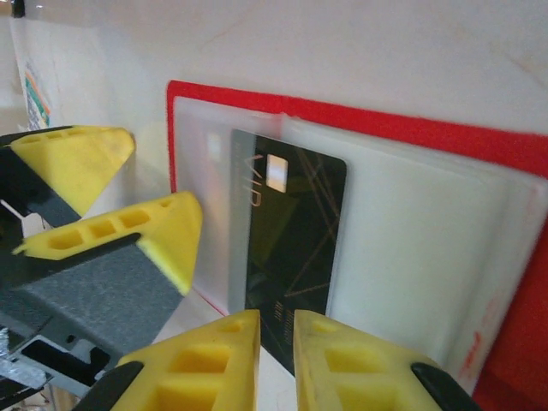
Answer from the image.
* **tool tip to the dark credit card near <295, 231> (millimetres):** 37
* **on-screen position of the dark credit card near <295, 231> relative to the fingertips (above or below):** above
